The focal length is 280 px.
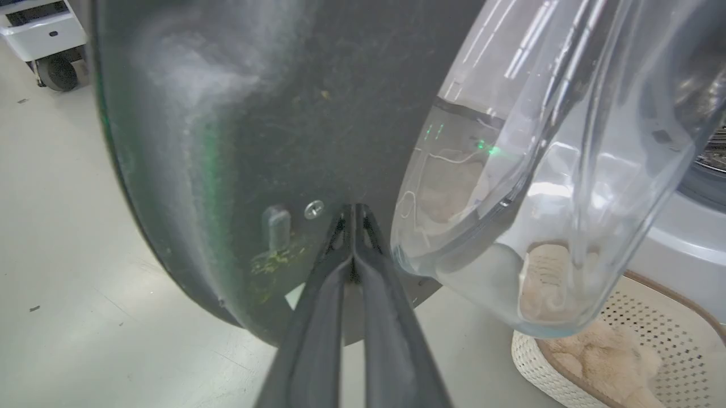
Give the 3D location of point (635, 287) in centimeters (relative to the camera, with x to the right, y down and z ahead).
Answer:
(48.7, 16.0, 46.6)

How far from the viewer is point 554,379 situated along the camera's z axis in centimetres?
40.0

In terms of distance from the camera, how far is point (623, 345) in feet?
1.318

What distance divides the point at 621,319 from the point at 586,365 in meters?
0.174

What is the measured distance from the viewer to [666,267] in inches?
16.81

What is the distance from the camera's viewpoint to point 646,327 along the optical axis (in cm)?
48.1

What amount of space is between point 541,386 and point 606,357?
0.115 metres

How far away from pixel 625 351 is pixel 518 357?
0.529 feet

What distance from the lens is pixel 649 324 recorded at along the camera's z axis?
0.478 meters

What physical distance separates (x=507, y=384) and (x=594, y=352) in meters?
0.157

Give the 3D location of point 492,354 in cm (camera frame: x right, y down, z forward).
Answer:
(25.4, 30.4, 52.5)

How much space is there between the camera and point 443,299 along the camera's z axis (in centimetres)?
60.1

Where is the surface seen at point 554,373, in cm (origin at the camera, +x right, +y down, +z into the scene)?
(28.3, 25.8, 39.0)

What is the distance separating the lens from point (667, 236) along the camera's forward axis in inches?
16.04

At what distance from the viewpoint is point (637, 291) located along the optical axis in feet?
1.531

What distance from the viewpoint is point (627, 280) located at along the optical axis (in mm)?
466
